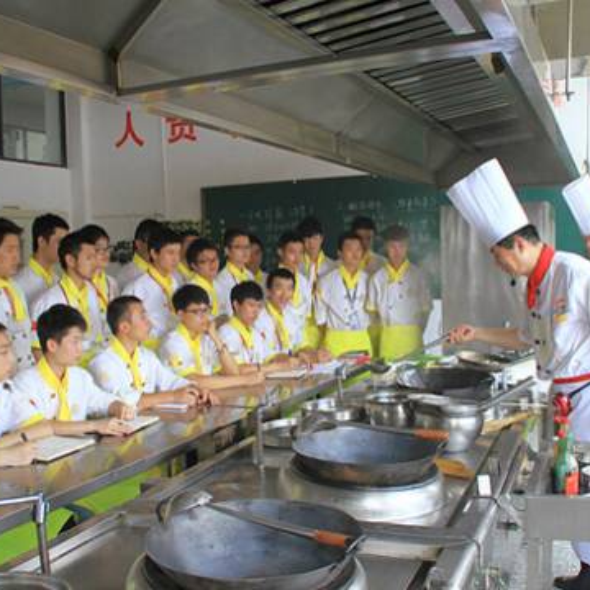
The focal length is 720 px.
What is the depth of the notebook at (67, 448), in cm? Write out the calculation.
Edge pixels: (34, 457), (94, 436)
Actual span ≈ 16.7 cm
Span in the image = √((94 − 34)² + (457 − 436)²) = 64 px
Distance = focal length × actual span / span in the image = 720 × 16.7 / 64 = 187.9 cm
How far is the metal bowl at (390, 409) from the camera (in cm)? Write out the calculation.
Edge pixels: (364, 409), (410, 409)
Actual span ≈ 11.3 cm
Span in the image = 410 − 364 = 46 px
Distance = focal length × actual span / span in the image = 720 × 11.3 / 46 = 176.9 cm
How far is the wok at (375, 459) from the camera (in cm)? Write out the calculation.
Edge pixels: (292, 448), (438, 454)
Actual span ≈ 28.8 cm
Span in the image = √((438 − 292)² + (454 − 448)²) = 146 px
Distance = focal length × actual span / span in the image = 720 × 28.8 / 146 = 142.0 cm
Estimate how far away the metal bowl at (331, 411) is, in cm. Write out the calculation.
Edge pixels: (301, 406), (362, 414)
Actual span ≈ 15.7 cm
Span in the image = √((362 − 301)² + (414 − 406)²) = 62 px
Distance = focal length × actual span / span in the image = 720 × 15.7 / 62 = 182.3 cm
